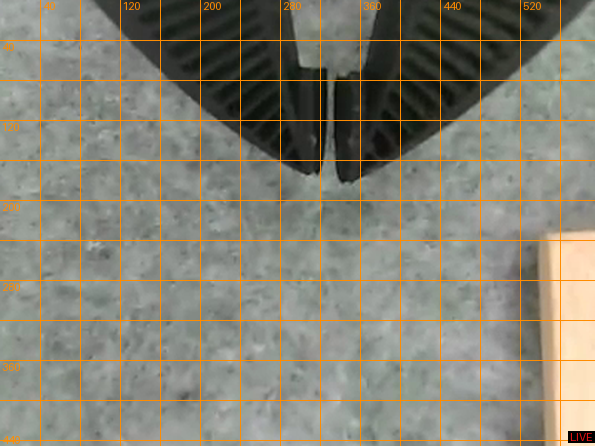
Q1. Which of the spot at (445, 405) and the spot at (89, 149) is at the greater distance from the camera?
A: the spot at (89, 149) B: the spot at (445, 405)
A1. A

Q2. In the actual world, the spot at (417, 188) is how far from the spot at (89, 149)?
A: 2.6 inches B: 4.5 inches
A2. A

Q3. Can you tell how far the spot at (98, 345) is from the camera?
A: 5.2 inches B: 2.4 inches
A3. A

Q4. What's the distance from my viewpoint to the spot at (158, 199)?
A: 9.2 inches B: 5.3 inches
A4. B

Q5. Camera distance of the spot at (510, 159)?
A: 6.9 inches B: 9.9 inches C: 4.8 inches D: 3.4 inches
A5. C

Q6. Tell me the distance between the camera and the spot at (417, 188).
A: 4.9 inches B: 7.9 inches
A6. A

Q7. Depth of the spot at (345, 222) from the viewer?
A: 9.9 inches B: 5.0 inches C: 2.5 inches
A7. B

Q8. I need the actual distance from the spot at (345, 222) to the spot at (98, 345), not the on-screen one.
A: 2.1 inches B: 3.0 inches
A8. A

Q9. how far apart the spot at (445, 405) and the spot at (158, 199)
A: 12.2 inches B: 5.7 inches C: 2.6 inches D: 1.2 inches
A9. C

